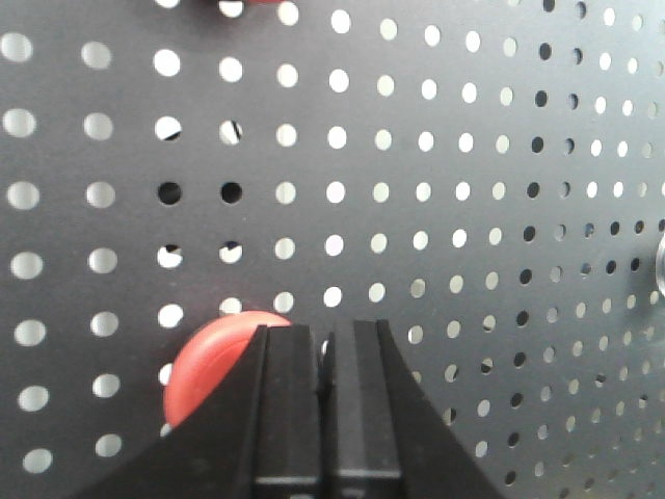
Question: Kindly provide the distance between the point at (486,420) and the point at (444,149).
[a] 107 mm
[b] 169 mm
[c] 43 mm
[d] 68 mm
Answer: [a] 107 mm

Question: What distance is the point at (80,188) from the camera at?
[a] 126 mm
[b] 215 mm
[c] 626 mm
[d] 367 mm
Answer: [a] 126 mm

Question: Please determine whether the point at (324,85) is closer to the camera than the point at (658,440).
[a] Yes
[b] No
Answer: [a] Yes

